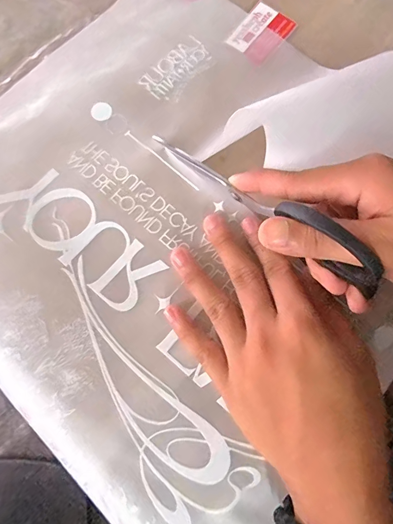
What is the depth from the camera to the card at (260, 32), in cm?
31.0
